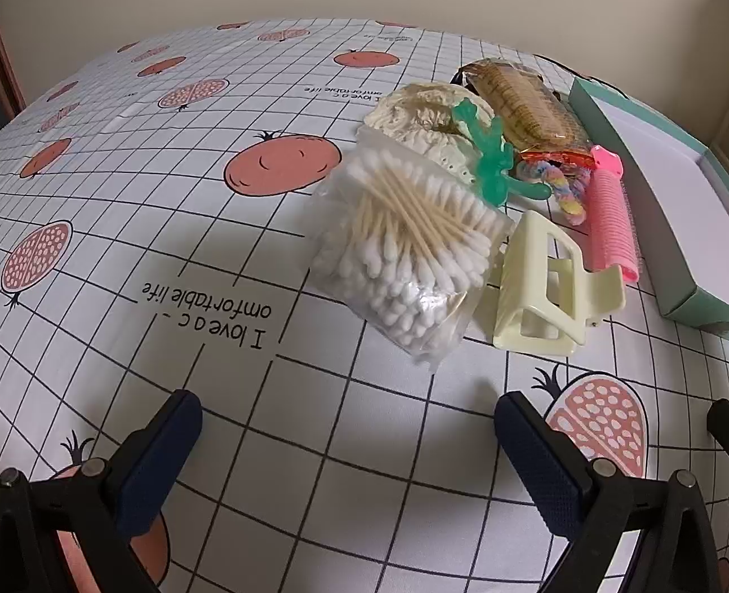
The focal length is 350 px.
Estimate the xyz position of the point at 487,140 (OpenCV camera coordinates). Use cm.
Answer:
(6.3, -7.9, 15.5)

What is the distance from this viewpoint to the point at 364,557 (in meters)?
0.086

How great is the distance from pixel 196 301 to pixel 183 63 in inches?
15.49

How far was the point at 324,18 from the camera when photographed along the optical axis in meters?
0.435

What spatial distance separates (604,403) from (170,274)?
200 mm

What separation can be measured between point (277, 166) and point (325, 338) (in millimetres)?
115

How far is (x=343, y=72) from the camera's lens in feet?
0.914

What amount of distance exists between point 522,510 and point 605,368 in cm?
7.3

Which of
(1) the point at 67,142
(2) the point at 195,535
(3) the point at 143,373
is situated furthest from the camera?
(1) the point at 67,142

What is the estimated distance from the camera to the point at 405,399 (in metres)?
0.117

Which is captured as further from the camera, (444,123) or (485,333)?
(444,123)

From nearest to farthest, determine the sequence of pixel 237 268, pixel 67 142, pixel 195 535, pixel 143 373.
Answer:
pixel 195 535 < pixel 143 373 < pixel 237 268 < pixel 67 142

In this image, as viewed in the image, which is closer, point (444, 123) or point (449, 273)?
point (449, 273)

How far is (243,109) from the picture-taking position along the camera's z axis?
23.4 centimetres

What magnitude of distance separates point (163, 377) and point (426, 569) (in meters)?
0.117

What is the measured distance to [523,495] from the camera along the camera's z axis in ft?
0.318

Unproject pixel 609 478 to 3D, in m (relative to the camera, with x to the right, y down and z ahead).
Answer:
(0.059, 0.043, 0.058)

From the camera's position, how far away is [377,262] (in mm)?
117

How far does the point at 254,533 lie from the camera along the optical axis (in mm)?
88

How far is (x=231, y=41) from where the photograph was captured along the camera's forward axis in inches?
14.64

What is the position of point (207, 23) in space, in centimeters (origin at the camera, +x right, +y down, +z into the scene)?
(-29.8, -53.5, 46.7)

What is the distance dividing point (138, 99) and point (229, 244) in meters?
0.282
